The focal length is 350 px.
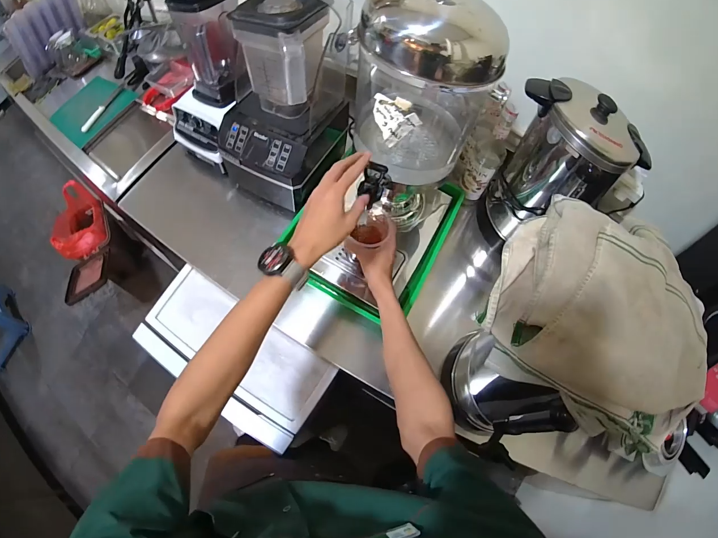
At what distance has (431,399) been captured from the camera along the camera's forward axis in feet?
1.46

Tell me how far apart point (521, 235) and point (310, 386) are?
0.52 meters

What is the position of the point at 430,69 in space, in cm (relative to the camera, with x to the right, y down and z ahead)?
(10.1, -26.2, 40.1)

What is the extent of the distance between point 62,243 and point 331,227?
4.208ft

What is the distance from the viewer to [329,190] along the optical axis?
16.99 inches

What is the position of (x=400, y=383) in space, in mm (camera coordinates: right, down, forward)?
(61, 166, 484)

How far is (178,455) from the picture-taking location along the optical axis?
0.27 meters

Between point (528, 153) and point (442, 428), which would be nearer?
point (442, 428)

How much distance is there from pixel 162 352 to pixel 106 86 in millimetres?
1045

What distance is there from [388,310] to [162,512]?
0.44m

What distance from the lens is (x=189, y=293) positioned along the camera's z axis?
738mm

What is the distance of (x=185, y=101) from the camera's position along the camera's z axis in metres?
0.71

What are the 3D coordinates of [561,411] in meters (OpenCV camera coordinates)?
(0.242, 0.172, 0.337)

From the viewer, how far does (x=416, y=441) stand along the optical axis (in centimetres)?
41.4

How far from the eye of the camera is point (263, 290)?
0.40 m

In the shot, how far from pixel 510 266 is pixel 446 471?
0.775 ft

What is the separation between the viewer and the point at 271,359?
0.71 m

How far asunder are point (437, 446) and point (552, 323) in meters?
0.21

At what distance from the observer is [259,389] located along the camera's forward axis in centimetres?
68.6
